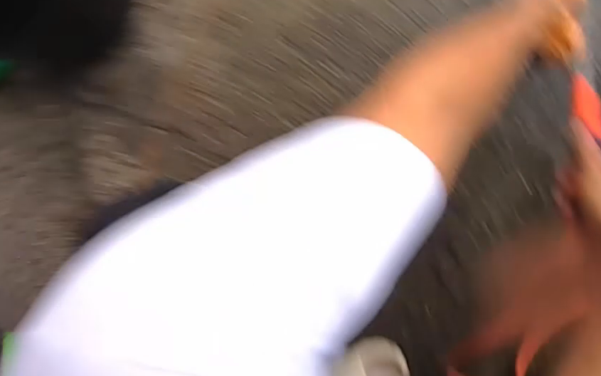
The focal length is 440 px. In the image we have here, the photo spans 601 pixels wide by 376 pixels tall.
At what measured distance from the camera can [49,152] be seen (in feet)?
2.239

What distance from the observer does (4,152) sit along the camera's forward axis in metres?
0.687

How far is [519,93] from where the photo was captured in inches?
23.53

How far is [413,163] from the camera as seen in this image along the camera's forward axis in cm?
24.7

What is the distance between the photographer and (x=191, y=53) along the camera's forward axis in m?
0.620

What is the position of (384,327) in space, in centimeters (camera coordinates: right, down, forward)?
(13.5, 23.1, 68.6)

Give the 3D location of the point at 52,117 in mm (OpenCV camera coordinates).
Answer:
(-435, -110, 671)

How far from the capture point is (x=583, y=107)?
1.258 ft

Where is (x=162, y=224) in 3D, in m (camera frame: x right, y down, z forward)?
(-0.059, 0.017, 0.182)

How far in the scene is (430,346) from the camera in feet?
2.238

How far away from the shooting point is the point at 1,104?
68.0cm

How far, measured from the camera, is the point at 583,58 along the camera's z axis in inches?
17.70
